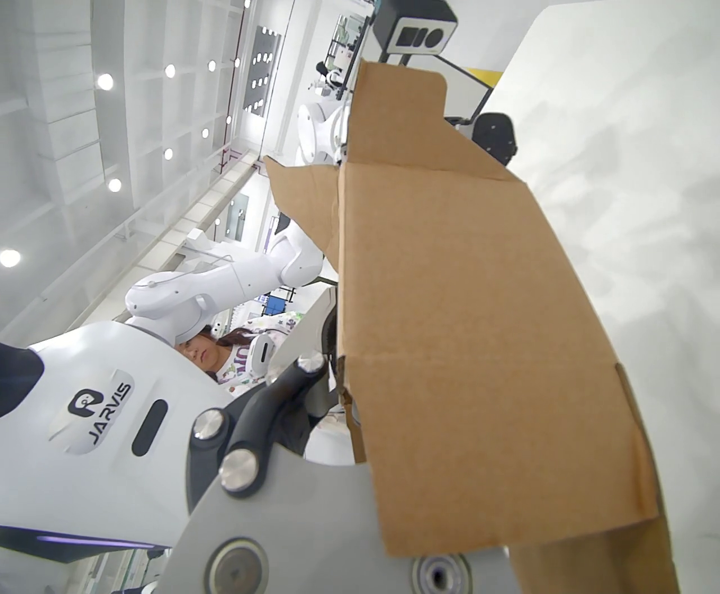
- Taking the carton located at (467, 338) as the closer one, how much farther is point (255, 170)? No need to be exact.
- 6.3 m.
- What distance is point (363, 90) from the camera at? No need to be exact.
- 0.1 m.
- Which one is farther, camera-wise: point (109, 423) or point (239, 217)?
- Point (239, 217).
